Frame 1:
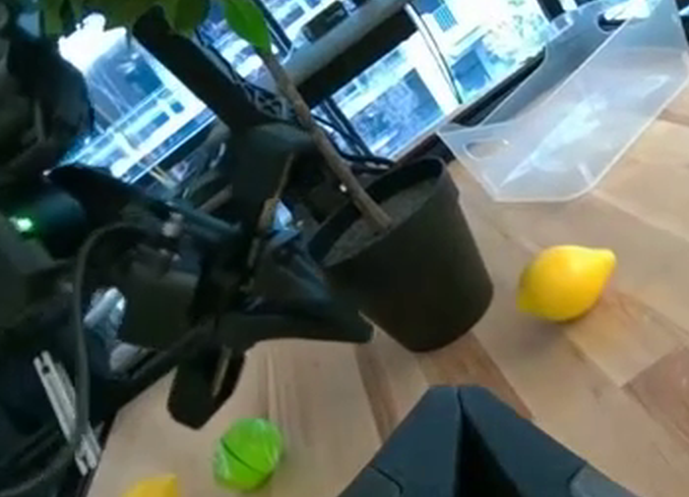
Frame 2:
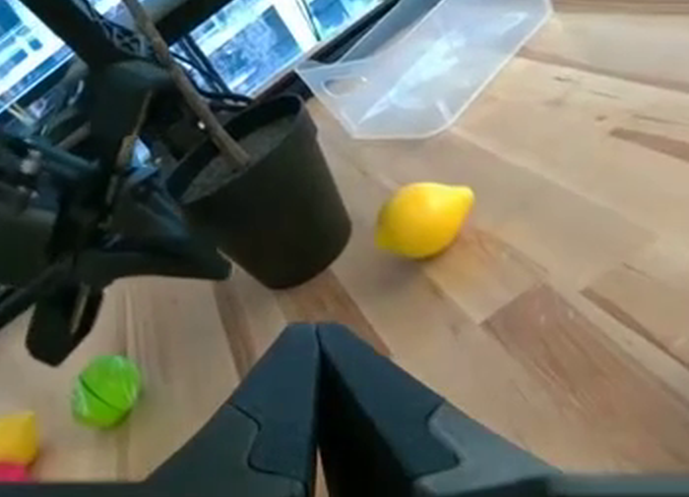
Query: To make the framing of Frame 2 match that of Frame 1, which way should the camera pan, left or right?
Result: Left
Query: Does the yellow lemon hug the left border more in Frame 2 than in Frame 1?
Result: Yes
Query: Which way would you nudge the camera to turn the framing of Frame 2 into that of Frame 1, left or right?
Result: Left
